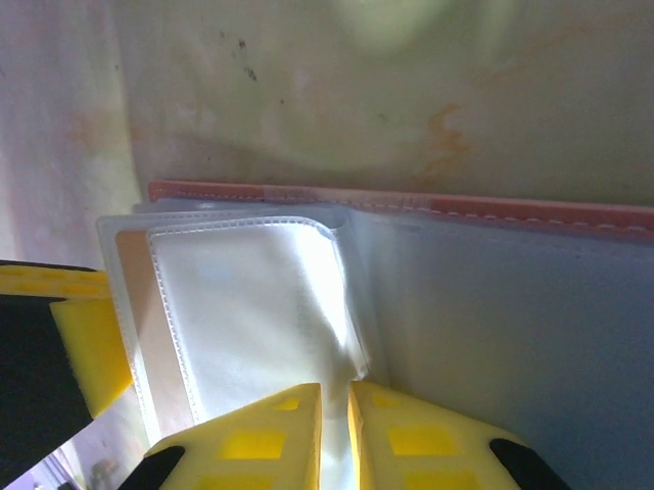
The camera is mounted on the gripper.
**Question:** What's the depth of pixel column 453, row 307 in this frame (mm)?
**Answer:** 74

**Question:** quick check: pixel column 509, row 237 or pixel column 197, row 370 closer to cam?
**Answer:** pixel column 509, row 237

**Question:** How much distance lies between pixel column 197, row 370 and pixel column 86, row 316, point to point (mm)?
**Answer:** 34

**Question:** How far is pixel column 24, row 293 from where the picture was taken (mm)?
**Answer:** 110

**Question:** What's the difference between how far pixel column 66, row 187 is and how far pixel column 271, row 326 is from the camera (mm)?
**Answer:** 90

